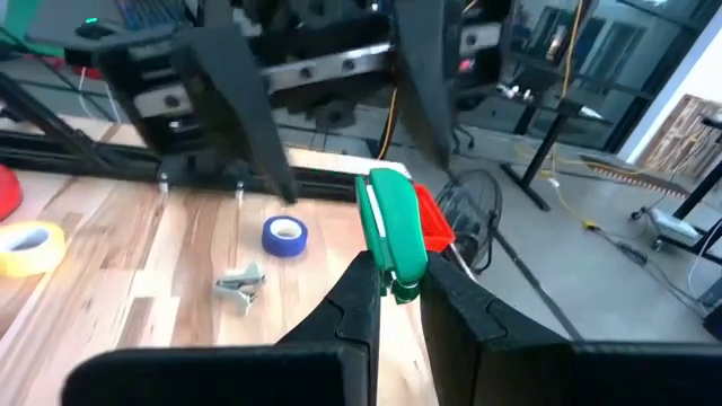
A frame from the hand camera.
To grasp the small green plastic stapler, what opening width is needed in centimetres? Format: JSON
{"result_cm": 1.6}
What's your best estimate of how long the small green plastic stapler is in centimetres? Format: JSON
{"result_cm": 4.1}
